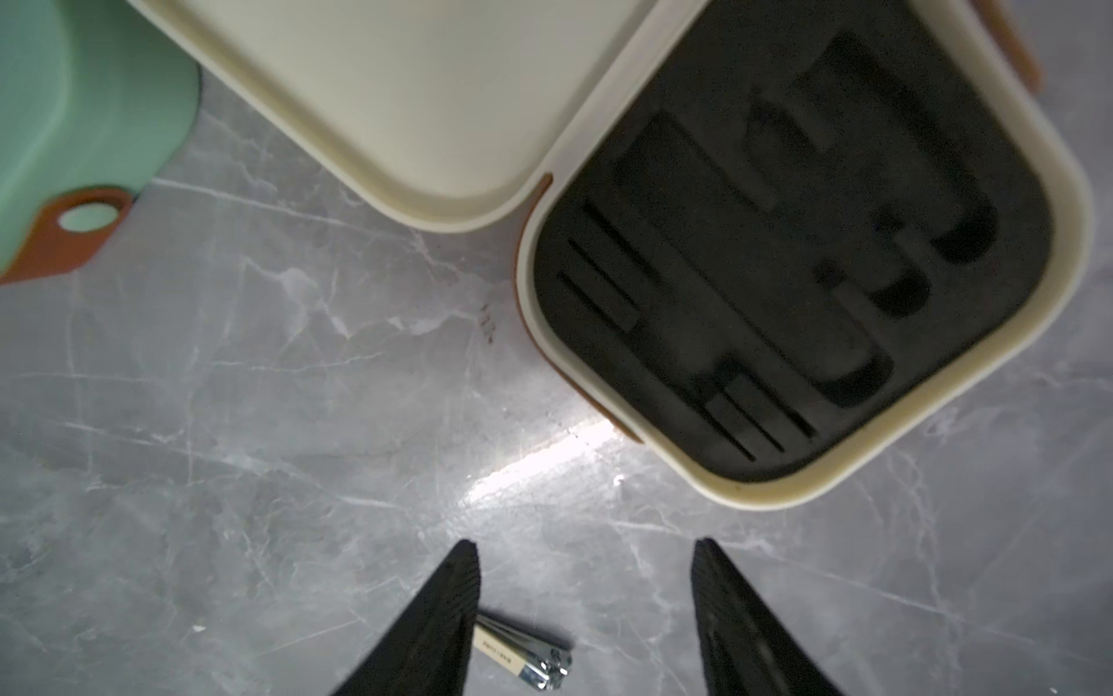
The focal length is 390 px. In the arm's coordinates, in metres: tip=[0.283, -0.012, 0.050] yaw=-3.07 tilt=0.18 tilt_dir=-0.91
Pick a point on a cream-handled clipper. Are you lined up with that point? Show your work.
Cream-handled clipper: at (531, 658)
Spot straight below the gripper: (580, 453)
Gap right in the image: about -0.020 m
Gap up in the image: about -0.097 m
Image right, in the arm's axes = (cos(yaw), sin(yaw)) = (cos(-3.07), sin(-3.07)) = (-0.997, -0.072)
Image up, in the arm's axes = (-sin(yaw), cos(yaw)) = (0.072, -0.997)
Move = gap right * image right + gap up * image up = -0.020 * (-0.997, -0.072) + (-0.097) * (0.072, -0.997) = (0.013, 0.098) m
Goal = tip + move = (0.283, -0.012) + (0.013, 0.098) = (0.296, 0.086) m
Length of the move = sqrt(0.013^2 + 0.098^2) = 0.099 m
Lined up (within 0.02 m)? 0.099 >= 0.02, so no
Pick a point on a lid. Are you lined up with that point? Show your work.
Lid: at (430, 97)
Spot straight below the gripper: (580, 453)
Gap right in the image: about -0.039 m
Gap up in the image: about 0.102 m
Image right, in the arm's axes = (cos(yaw), sin(yaw)) = (cos(-3.07), sin(-3.07)) = (-0.997, -0.072)
Image up, in the arm's axes = (-sin(yaw), cos(yaw)) = (0.072, -0.997)
Move = gap right * image right + gap up * image up = -0.039 * (-0.997, -0.072) + 0.102 * (0.072, -0.997) = (0.046, -0.099) m
Goal = tip + move = (0.283, -0.012) + (0.046, -0.099) = (0.329, -0.111) m
Length of the move = sqrt(0.046^2 + (-0.099)^2) = 0.109 m
Lined up (within 0.02 m)? 0.109 >= 0.02, so no
